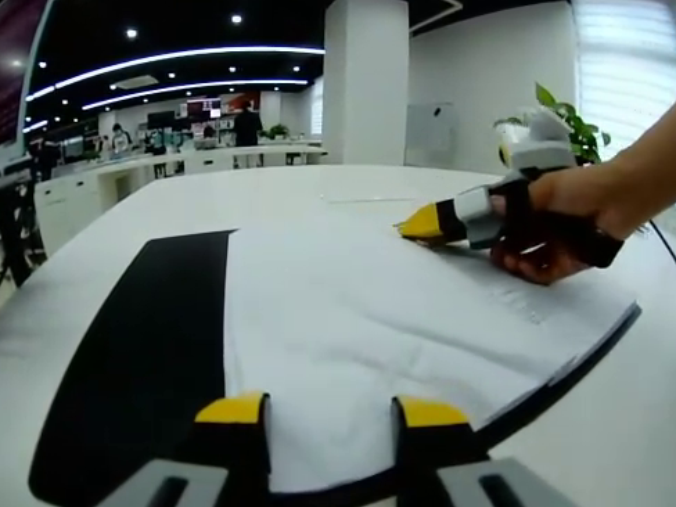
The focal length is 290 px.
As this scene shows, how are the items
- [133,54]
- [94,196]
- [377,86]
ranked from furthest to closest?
[133,54] → [377,86] → [94,196]

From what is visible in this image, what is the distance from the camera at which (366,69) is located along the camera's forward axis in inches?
97.22

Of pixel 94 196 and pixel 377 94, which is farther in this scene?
pixel 377 94

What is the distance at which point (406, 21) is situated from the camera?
92.93 inches

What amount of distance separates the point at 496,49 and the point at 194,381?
352.2 centimetres

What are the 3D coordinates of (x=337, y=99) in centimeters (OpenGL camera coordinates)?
(0.0, 157.4, -267.4)

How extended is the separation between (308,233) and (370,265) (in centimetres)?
10.1

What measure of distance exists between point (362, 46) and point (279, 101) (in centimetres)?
449.4

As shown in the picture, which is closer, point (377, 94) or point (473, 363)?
point (473, 363)

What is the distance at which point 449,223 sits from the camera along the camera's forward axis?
0.24m

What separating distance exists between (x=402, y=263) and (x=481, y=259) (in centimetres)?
8.3

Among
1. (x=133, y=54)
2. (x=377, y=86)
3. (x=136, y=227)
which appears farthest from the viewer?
(x=133, y=54)

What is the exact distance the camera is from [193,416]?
0.344 ft

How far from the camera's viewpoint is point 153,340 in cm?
14.9

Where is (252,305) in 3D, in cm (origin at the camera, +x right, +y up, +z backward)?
(-5.7, -3.5, -18.9)

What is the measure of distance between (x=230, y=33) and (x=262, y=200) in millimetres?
4885

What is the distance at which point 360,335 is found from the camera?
16.1 cm

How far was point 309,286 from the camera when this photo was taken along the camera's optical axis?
0.21 metres

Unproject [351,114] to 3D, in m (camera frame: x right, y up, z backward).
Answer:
(0.132, 1.352, -2.601)

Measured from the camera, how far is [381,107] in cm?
268.6

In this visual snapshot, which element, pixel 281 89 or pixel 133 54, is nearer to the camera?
pixel 133 54

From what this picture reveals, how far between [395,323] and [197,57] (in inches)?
246.82

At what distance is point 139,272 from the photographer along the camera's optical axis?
229mm
